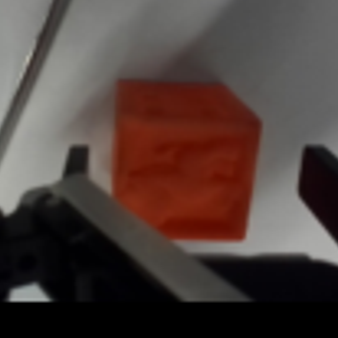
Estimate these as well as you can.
How much distance separates the camera from the red cube at (182, 158)?
(A) 63.3 centimetres
(B) 16.2 centimetres
(C) 32.0 centimetres
B
How far from the camera would you say pixel (70, 112) is?
(A) 36.6 centimetres
(B) 19.7 centimetres
(C) 10.6 centimetres
(D) 5.7 centimetres
B
Looking at this photo, is pixel (165, 70) or pixel (254, 244) farther from where the picture was taken?
(A) pixel (254, 244)
(B) pixel (165, 70)
A
Find the depth of pixel (241, 234).
(A) 9.6 centimetres
(B) 18.0 centimetres
B
How far away from the viewer does pixel (145, 182) sit?
(A) 56.8 centimetres
(B) 37.5 centimetres
(C) 16.3 centimetres
(D) 24.7 centimetres
C
Would you say pixel (205, 103) or pixel (293, 165) is farther from the camera?
(A) pixel (205, 103)
(B) pixel (293, 165)
B
What's the distance between pixel (205, 103) and the red cube at (182, 158)? Measure in cm.
3.1 centimetres
